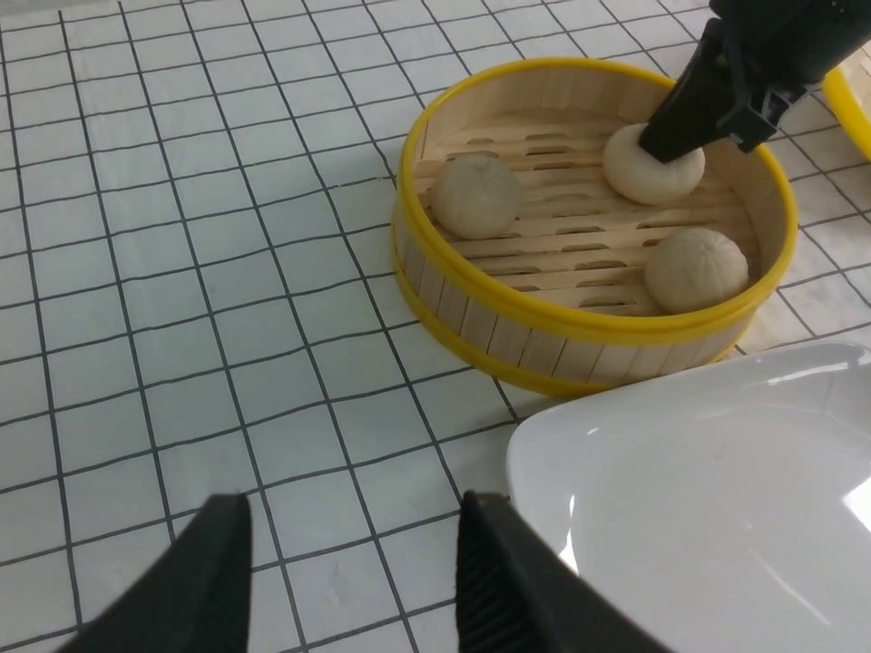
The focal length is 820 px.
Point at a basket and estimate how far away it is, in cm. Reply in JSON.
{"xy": [530, 300], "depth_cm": 42.0}
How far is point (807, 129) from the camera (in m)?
0.608
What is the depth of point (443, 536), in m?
0.409
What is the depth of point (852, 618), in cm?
38.9
